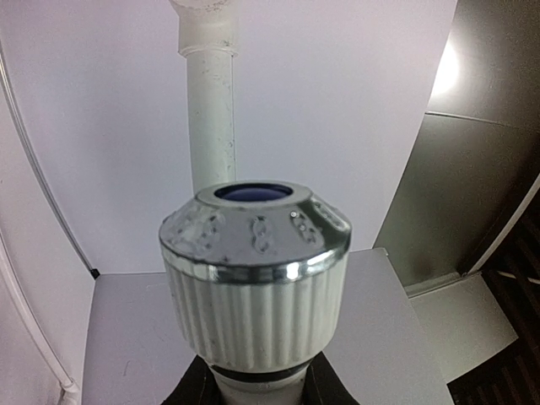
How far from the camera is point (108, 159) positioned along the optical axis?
1.817ft

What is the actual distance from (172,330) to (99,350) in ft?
0.720

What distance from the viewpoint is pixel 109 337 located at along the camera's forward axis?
642mm

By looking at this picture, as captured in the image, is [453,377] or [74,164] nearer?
[74,164]

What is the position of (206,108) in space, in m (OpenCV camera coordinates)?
(-0.028, -0.044, 0.136)

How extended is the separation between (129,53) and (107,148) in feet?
0.685

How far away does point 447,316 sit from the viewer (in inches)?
49.33

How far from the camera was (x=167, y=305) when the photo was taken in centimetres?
74.7

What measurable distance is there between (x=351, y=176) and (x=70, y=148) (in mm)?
674

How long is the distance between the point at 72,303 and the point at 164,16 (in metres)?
0.679

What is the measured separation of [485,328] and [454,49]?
1.509 metres

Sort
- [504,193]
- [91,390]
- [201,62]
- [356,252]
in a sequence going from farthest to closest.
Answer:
[504,193], [356,252], [91,390], [201,62]

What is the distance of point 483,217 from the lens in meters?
1.110

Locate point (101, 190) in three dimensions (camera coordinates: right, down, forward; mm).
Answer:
(-377, -17, 599)

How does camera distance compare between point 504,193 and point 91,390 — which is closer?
point 91,390

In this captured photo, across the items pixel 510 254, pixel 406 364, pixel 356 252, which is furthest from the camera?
pixel 510 254

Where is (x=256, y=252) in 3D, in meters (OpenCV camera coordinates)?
(-0.001, 0.009, 0.049)

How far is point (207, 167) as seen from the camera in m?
0.147

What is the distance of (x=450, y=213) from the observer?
3.318ft

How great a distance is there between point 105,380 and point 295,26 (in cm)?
90.6

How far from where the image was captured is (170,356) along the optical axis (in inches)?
25.04

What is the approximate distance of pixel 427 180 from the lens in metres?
0.850

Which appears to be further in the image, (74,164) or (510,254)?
(510,254)
